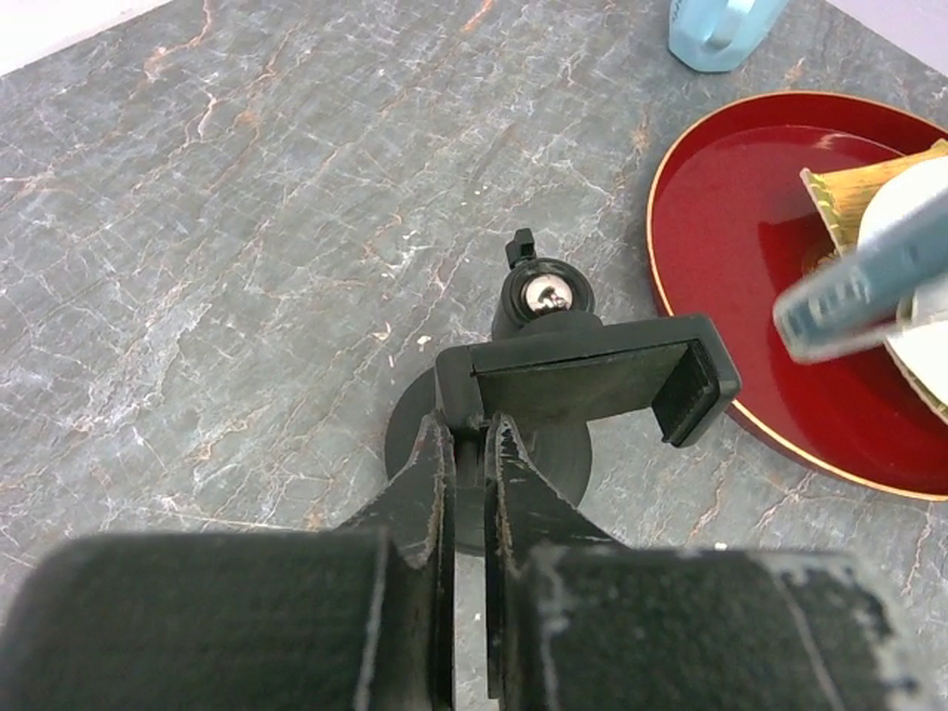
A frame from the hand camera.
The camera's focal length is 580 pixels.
Q: In image terms, is the empty cradle at (x=585, y=368) left of the end effector?
A. No B. Yes
A: A
Q: Along the tool's pointing axis, how far past the tip is the empty cradle at (x=585, y=368) (inches)?
A: 0.3 inches
Q: Range to the red plate at (x=742, y=222)?
A. 30.1 inches B. 8.4 inches C. 15.9 inches
A: C
Q: For alignment with the red plate at (x=742, y=222), is a rightward move of the end effector required?
A. Yes B. No
A: A
